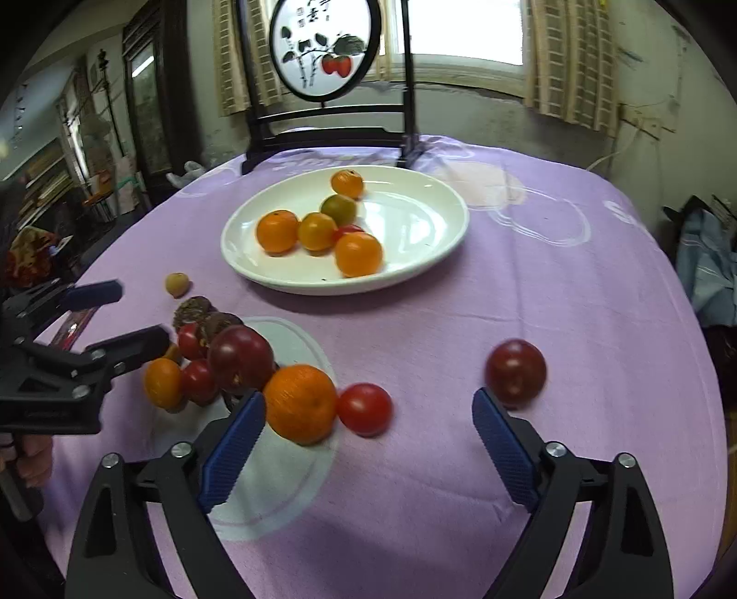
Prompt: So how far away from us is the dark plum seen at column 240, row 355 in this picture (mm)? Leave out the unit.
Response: 135

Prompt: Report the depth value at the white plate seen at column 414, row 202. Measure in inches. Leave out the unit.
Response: 12.6

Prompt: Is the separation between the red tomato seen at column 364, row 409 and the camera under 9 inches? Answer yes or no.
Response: yes

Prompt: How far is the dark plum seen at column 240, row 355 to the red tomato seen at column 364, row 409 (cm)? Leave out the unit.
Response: 7.0

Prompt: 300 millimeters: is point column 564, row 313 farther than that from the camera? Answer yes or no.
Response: no

